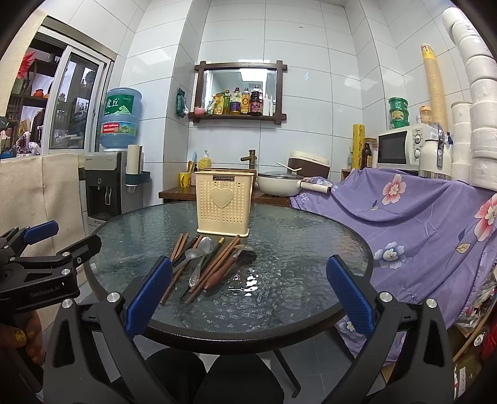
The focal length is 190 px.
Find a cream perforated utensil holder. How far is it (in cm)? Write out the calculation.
Location: (223, 192)
Edges: (219, 234), (224, 170)
Span in pixels = √((224 - 219)² + (234 - 170)²) = 64 px
Real span ≈ 16.1 cm
Depth = focal length · real span / span in pixels = 190 · 16.1 / 64 = 47.8 cm
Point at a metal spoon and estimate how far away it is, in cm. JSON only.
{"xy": [207, 246], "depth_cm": 37.3}
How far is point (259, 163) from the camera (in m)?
1.485
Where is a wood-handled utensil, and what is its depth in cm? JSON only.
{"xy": [214, 279], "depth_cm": 26.8}
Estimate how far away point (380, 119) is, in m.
1.073
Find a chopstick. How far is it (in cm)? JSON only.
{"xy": [216, 264], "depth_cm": 32.6}
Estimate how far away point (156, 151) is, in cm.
111.3
